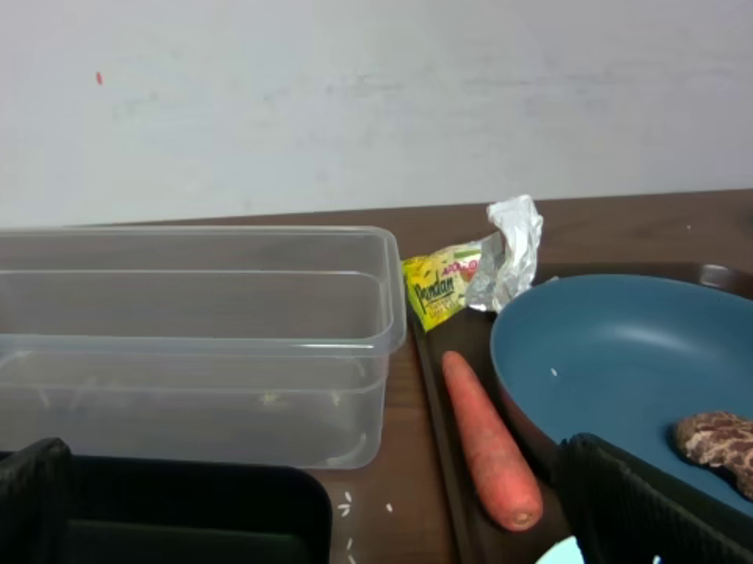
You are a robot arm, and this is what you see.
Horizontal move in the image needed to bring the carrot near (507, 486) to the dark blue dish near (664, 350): right.
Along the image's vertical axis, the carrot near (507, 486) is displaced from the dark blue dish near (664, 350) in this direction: down.
